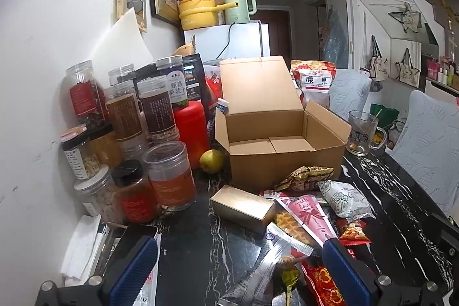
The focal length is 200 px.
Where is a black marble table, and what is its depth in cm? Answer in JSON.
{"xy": [206, 246], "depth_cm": 29.9}
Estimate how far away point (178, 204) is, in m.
0.36
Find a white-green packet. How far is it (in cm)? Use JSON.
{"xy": [346, 198], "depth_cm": 28.8}
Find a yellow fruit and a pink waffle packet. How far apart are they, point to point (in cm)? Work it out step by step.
Yellow fruit: pixel (211, 161), depth ≈ 43.1 cm
Pink waffle packet: pixel (304, 218), depth ≈ 27.9 cm
Difference across the image ≈ 18.3 cm
Depth difference = 43.1 − 27.9 = 15.2 cm
Distance = √(difference across the image² + depth difference²) = √(18.3² + 15.2²) = 23.8 cm
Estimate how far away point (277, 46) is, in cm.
326.7
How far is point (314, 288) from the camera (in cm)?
19.3
